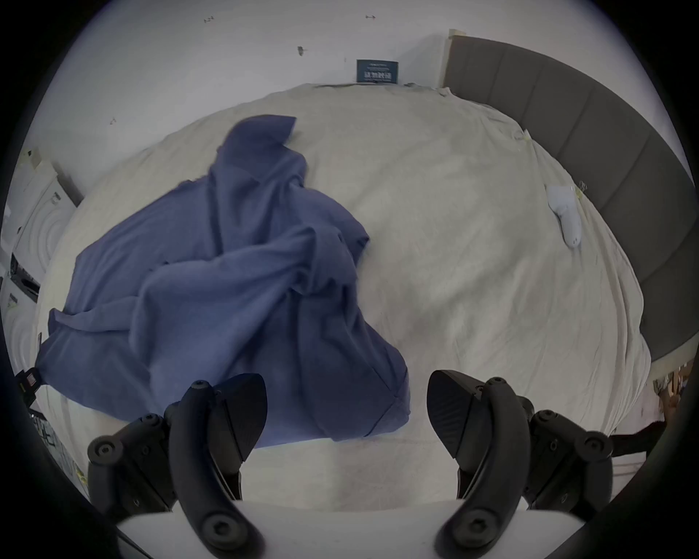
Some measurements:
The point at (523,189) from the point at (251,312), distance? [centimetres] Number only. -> 37.9
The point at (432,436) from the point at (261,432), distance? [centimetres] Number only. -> 11.7
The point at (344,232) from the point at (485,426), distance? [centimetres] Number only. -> 16.0
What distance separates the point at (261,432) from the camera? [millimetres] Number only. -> 102
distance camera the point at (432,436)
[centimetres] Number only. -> 11.3
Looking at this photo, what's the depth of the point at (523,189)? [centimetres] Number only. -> 22.1
